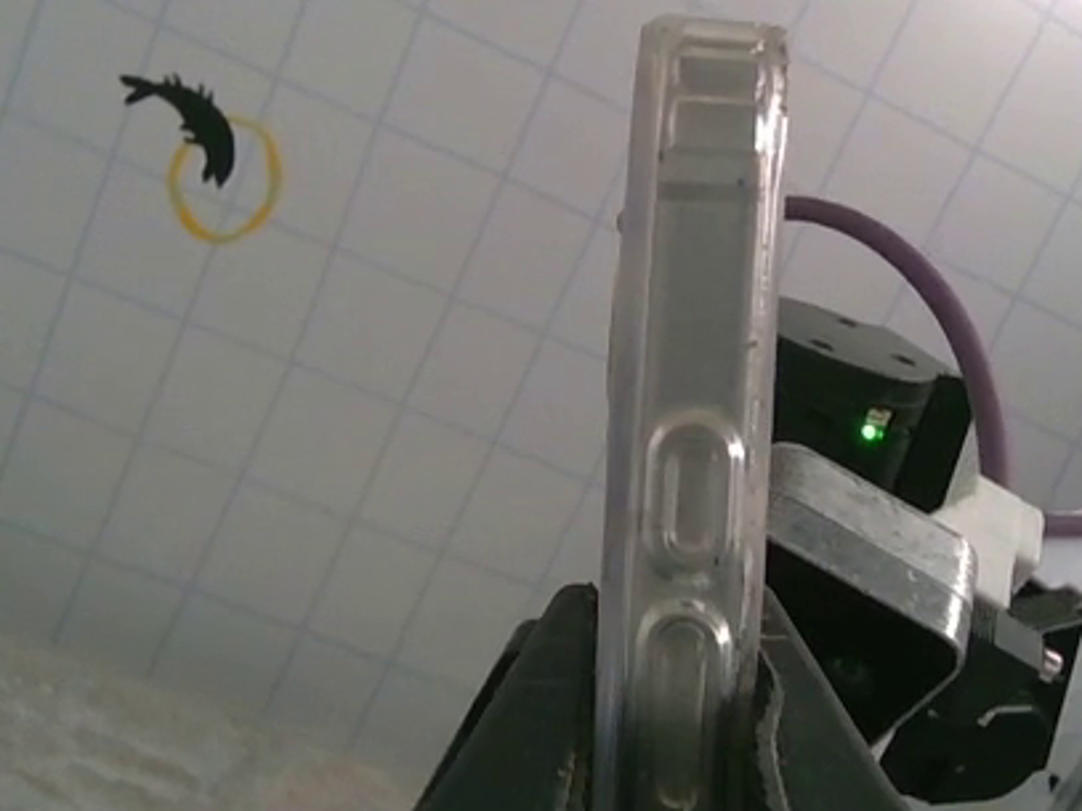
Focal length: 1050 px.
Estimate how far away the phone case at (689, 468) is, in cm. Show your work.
Physical span ≈ 1.2 cm
Endpoints: (606, 464), (768, 472)
Span in pixels = √((768 - 606)² + (472 - 464)²) = 162 px
Depth = focal length × physical span / span in pixels = 1050 × 1.2 / 162 = 7.8 cm
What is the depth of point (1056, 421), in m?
0.742
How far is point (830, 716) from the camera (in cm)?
6.8
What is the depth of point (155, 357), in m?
0.666
